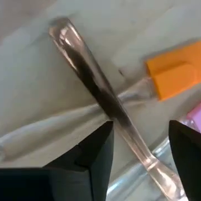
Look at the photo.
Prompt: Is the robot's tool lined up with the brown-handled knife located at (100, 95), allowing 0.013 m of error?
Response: no

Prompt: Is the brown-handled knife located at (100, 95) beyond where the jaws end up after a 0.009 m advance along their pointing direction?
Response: yes

